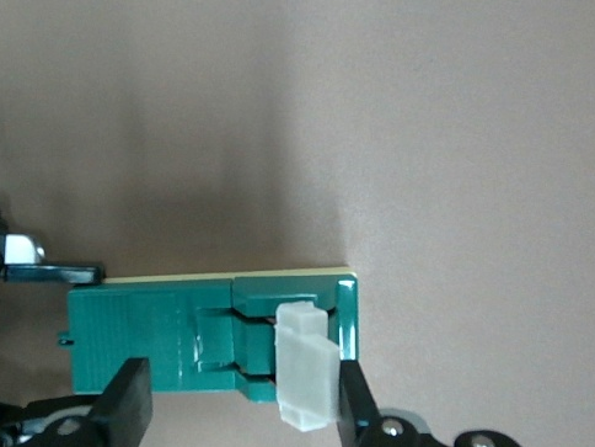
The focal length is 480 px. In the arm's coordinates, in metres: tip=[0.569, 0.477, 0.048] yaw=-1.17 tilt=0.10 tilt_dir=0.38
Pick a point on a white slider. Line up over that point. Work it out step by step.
White slider: at (306, 368)
Where the gripper would land: (239, 376)
Gap right in the picture ≈ 0.022 m
Gap up in the picture ≈ 0.011 m
Picture right, in the arm's axes = (cos(yaw), sin(yaw)) = (cos(-1.17), sin(-1.17)) = (0.390, -0.921)
Picture up, in the arm's axes = (-sin(yaw), cos(yaw)) = (0.921, 0.390)
Move = gap right × picture right + gap up × picture up = 0.022 × (0.390, -0.921) + 0.011 × (0.921, 0.390) = (0.019, -0.016) m
New position = tip + move = (0.569, 0.477) + (0.019, -0.016) = (0.588, 0.461) m
Length of the move = √(0.019² + (-0.016)²) = 0.025 m
Lined up before the move (within 0.02 m)? 0.025 ≥ 0.02, so no
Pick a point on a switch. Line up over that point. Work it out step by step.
Switch: at (149, 334)
Where the gripper would land: (239, 376)
Gap right in the picture ≈ -0.037 m
Gap up in the picture ≈ 0.013 m
Picture right, in the arm's axes = (cos(yaw), sin(yaw)) = (cos(-1.17), sin(-1.17)) = (0.390, -0.921)
Picture up, in the arm's axes = (-sin(yaw), cos(yaw)) = (0.921, 0.390)
Move = gap right × picture right + gap up × picture up = -0.037 × (0.390, -0.921) + 0.013 × (0.921, 0.390) = (-0.002, 0.039) m
New position = tip + move = (0.569, 0.477) + (-0.002, 0.039) = (0.567, 0.516) m
Length of the move = √((-0.002)² + 0.039²) = 0.039 m
Lined up before the move (within 0.02 m)? 0.039 ≥ 0.02, so no
